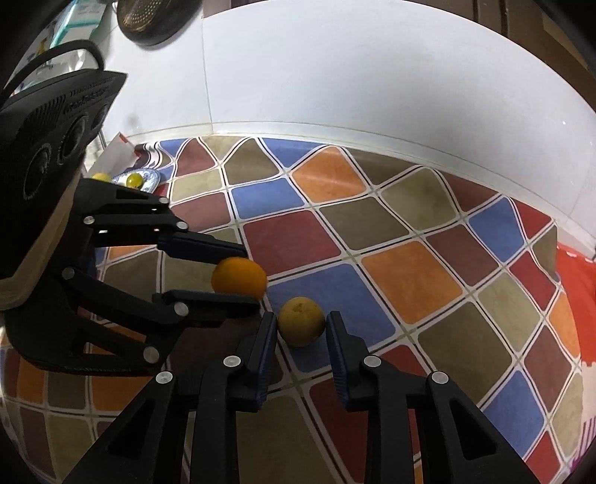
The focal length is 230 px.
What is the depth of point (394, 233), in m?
0.200
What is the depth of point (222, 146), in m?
0.285
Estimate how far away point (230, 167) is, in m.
0.290
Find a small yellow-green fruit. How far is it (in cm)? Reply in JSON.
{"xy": [135, 178], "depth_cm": 26.2}
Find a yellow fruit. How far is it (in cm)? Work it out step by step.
Position in the image: (301, 318)
Opposite edges: (280, 334), (320, 307)
Size in pixels = sqrt((320 - 280)^2 + (334 - 307)^2) = 48 px
Actual size ≈ 2.5 cm
Distance = focal length * actual size / size in pixels = 230 * 2.5 / 48 = 12.0 cm
